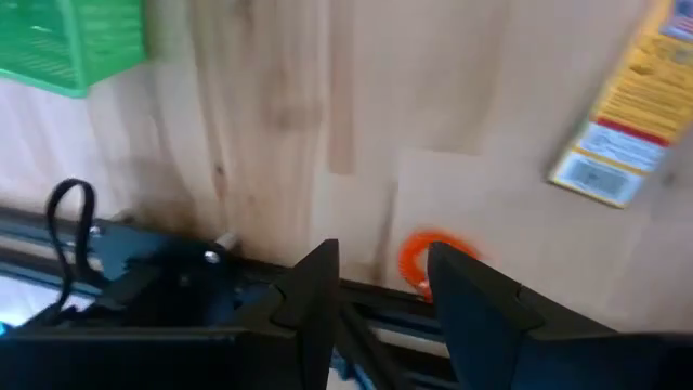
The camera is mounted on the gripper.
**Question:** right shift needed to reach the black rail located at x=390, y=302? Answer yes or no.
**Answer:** yes

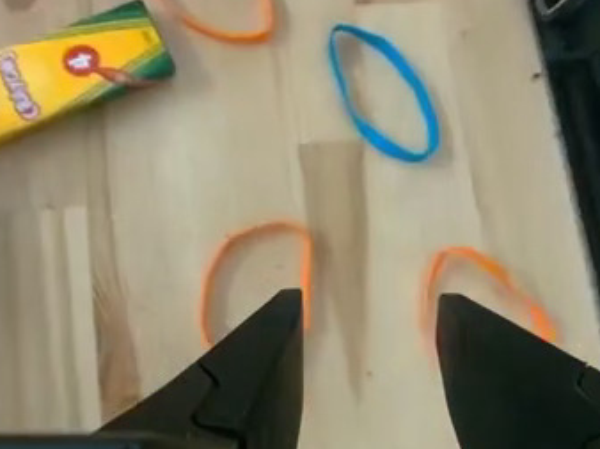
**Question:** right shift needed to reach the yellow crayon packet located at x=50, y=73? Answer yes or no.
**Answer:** no

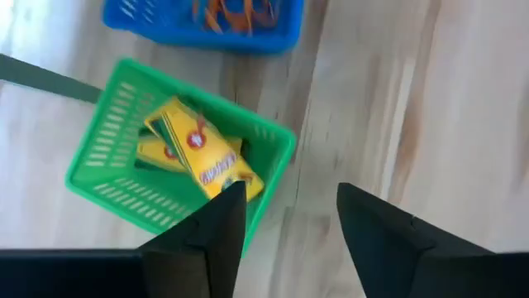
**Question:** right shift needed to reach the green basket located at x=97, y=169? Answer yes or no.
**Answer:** no

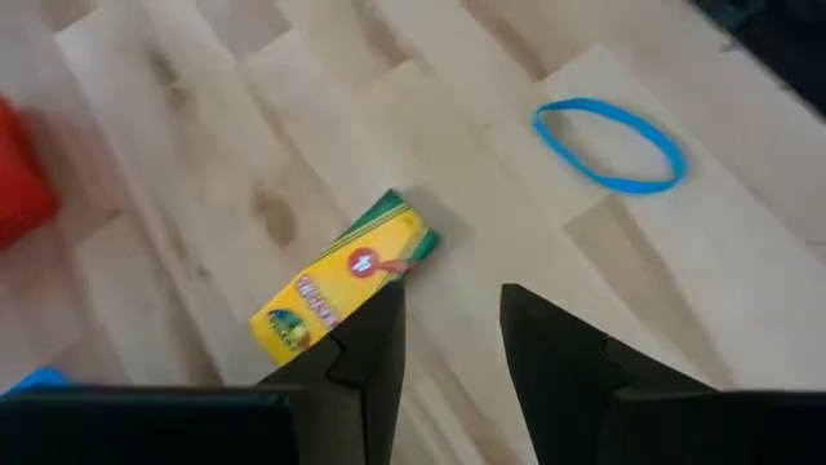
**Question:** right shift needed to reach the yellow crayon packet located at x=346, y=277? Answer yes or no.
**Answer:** no

